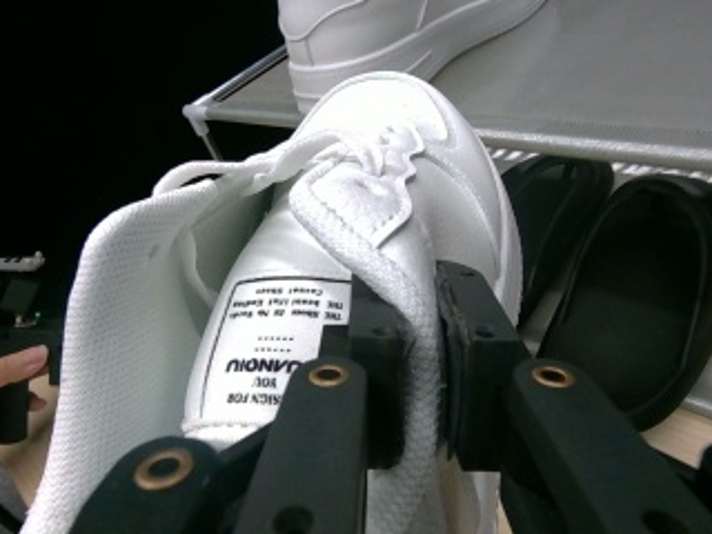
I'd like the distance from the camera to the point at (639, 334). Roughly is fine. around 315 millimeters
Assess if the point at (586, 30) is at a larger distance from the camera than the point at (388, 495). yes
The point at (584, 145) — depth? Roughly is fine. around 228 millimeters
Give the depth of the point at (90, 337) relative to the camera. Roughly is fine. around 89 millimeters
